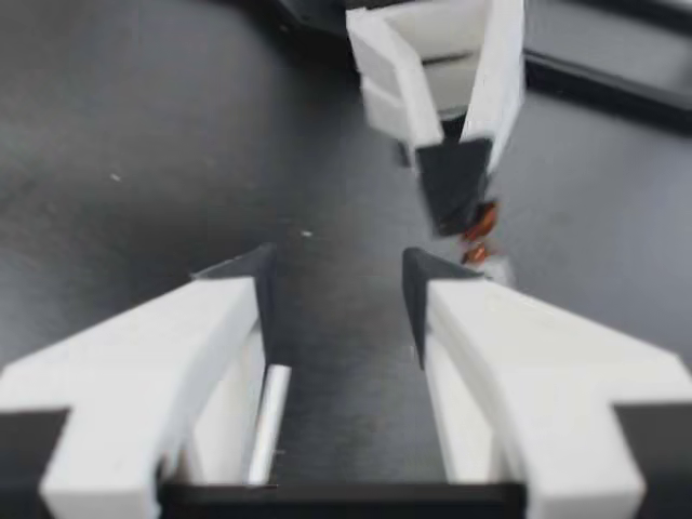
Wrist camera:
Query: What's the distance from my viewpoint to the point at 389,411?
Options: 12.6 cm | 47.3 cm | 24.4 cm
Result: 47.3 cm
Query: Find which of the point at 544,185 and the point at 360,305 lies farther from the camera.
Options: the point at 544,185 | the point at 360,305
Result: the point at 544,185
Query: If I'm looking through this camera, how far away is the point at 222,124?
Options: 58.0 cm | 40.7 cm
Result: 58.0 cm
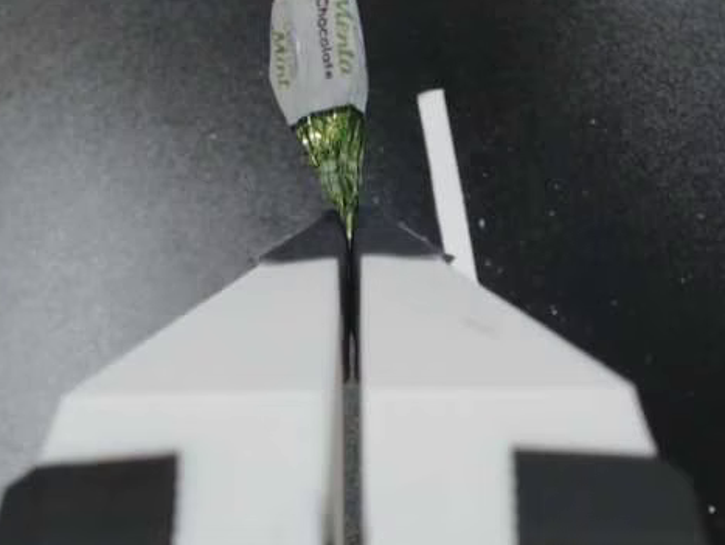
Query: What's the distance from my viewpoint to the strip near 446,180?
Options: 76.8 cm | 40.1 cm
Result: 40.1 cm
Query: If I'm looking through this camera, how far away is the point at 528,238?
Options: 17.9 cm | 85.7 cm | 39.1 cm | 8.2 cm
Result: 39.1 cm
